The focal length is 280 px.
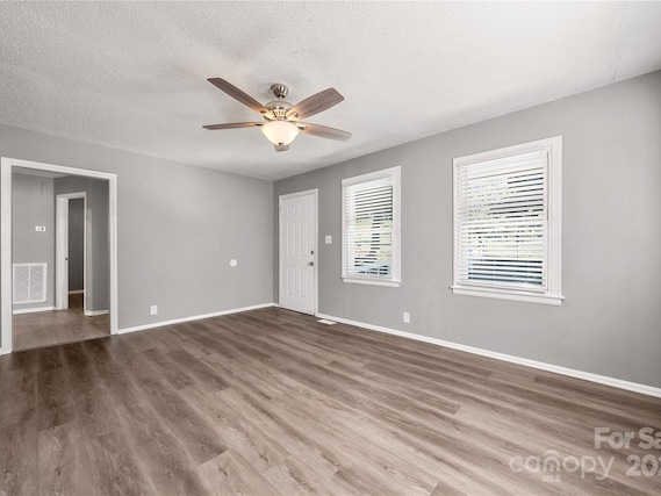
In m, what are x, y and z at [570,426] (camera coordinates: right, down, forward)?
(1.59, 1.18, 1.79)

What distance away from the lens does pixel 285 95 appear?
2416 millimetres

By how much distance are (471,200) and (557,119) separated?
1.01 metres

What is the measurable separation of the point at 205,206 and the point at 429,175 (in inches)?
143

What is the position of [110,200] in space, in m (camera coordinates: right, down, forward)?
(-2.95, -0.64, 3.94)

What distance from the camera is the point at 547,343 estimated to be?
2.56 meters

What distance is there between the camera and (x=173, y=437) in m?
1.81

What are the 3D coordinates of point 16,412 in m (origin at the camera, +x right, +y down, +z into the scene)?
(-2.24, 1.18, 2.12)

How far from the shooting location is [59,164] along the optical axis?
3.59 m

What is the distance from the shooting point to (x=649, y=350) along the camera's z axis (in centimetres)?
210

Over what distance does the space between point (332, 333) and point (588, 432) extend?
2687 millimetres

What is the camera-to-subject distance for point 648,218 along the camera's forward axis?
211 cm

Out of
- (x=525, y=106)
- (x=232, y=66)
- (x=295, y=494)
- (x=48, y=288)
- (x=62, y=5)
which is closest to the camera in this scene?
(x=295, y=494)

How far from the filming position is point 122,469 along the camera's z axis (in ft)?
5.13

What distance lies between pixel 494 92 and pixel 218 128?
2409 mm

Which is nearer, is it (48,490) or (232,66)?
(48,490)

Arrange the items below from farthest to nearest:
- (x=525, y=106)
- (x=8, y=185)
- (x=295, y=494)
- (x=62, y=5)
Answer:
(x=8, y=185) > (x=525, y=106) > (x=62, y=5) > (x=295, y=494)

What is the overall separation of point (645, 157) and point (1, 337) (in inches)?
254

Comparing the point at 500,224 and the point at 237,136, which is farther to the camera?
the point at 237,136

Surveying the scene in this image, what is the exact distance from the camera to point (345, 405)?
2118mm

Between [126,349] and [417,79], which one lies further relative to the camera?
[126,349]

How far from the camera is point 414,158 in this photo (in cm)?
356

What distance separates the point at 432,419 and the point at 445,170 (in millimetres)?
2585
